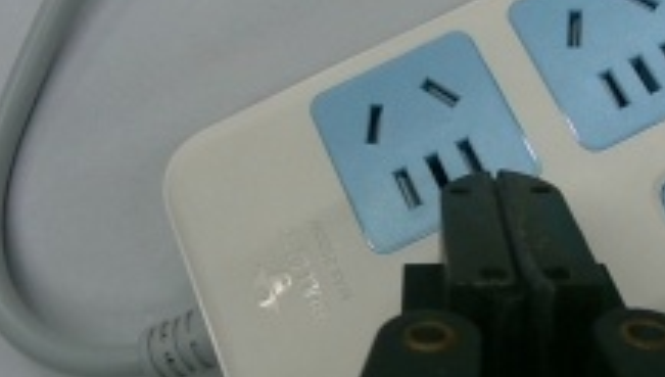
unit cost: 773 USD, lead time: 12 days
Q1. Does the gap between the lens and the power strip near x=620, y=102 exceed 5 cm? True or false?
A1. True

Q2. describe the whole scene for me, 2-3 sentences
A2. A pale, off-white power strip with light blue socket panels lies at an angle on a plain grey surface. A thick grey cable curves down the left side and joins the strip at the lower left. Dark gripper fingers reach in from the bottom right, in front of the nearest socket panel.

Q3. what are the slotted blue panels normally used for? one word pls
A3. Power

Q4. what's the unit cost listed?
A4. 773 USD

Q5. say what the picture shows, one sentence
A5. A close-up of black gripper jaws over a whitish multi-outlet strip with blue sockets and a grey cord.

Q6. Which of the spot at x=127, y=332 or the spot at x=341, y=350 is the shorter distance from the camera?
A6. The spot at x=341, y=350

